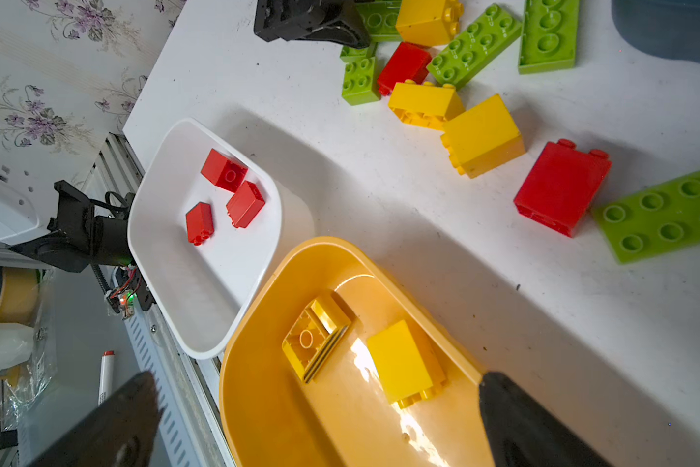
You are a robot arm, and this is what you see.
Query: Which side of the red lego at (567, 175) do I put my fingers on to slide it farther from the gripper, left or right, in the camera view?
Result: left
Query: Is a rightward sweep from the image centre the one that risks meeting the white plastic tray at (206, 280)?
Result: no
Query: Compared with the left side of the image, does the right side show more or less of the white plastic tray at (206, 280)?
Result: less
Query: Would it be wrong to say the gripper is to the right of the red lego at (567, 175) in the wrist camera image?
Result: yes
